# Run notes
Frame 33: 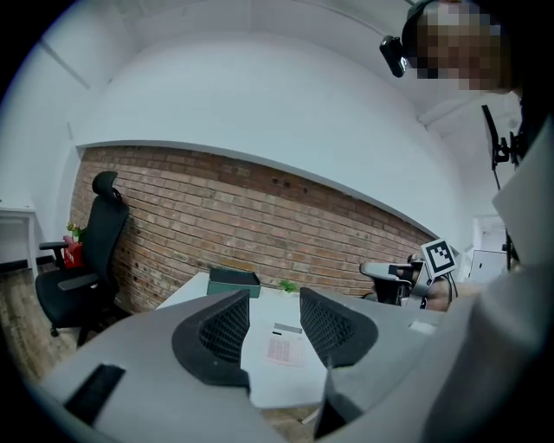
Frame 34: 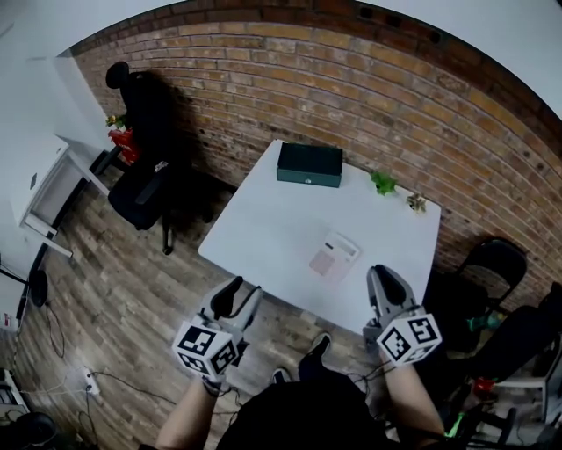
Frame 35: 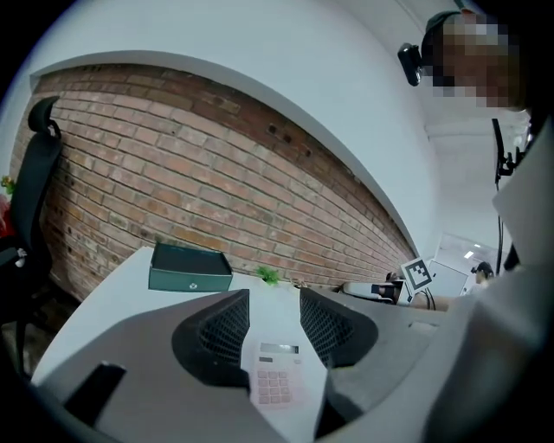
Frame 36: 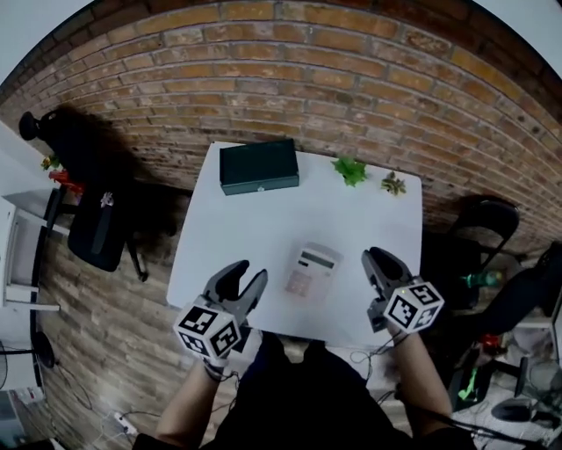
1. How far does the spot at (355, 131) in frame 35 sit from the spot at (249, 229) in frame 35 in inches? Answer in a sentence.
The direct distance between the spot at (249, 229) in frame 35 and the spot at (355, 131) in frame 35 works out to 25.6 inches.
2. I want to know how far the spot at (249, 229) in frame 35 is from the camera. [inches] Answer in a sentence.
The range from the camera to the spot at (249, 229) in frame 35 is 21.7 inches.
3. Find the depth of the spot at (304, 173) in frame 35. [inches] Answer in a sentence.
The camera sees the spot at (304, 173) in frame 35 at a depth of 23.1 inches.
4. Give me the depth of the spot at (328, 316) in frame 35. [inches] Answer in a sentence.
The spot at (328, 316) in frame 35 is at a depth of 2.6 inches.
